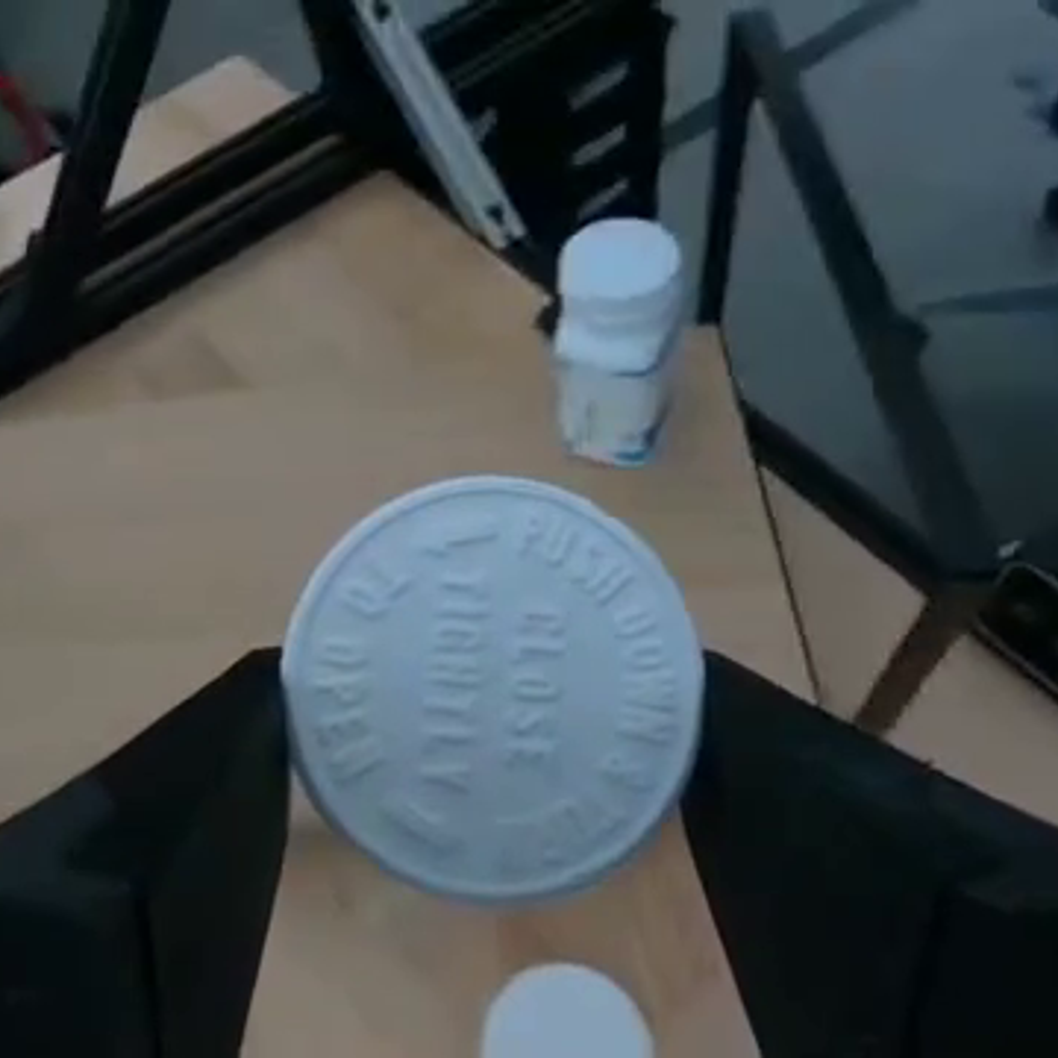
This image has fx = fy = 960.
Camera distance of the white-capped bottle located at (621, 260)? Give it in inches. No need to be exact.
12 inches.
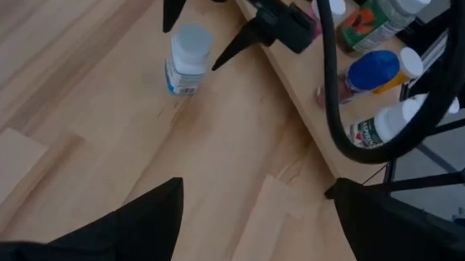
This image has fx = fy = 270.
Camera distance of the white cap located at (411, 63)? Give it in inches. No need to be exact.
15 inches.
